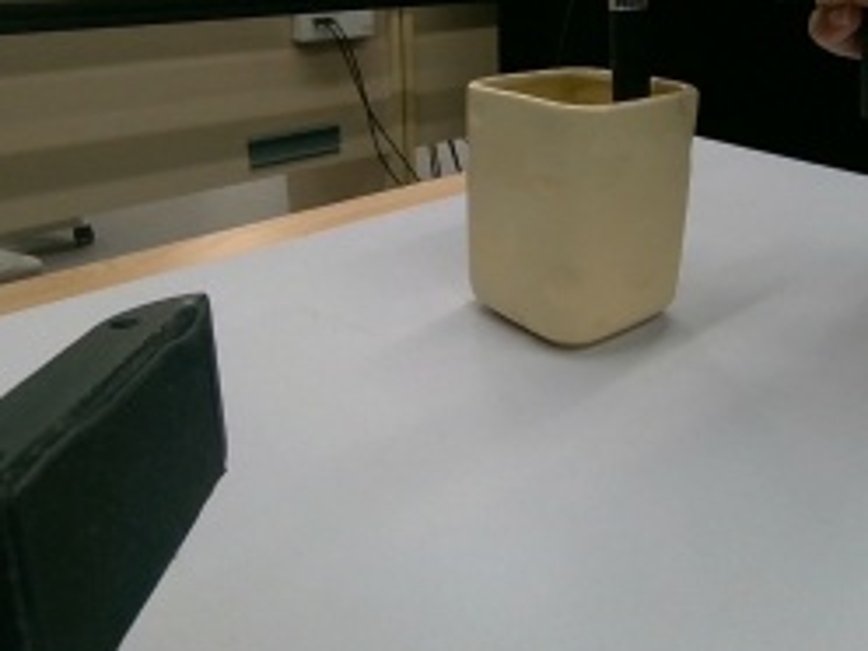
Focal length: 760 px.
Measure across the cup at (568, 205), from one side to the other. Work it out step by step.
Real size ≈ 9.8 cm
Opposite edges: (467, 195), (683, 218)
Size in pixels = √((683 - 467)² + (218 - 195)²) = 217 px
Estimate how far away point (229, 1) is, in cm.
111.1
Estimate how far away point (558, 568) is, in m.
0.223
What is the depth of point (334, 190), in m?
1.807
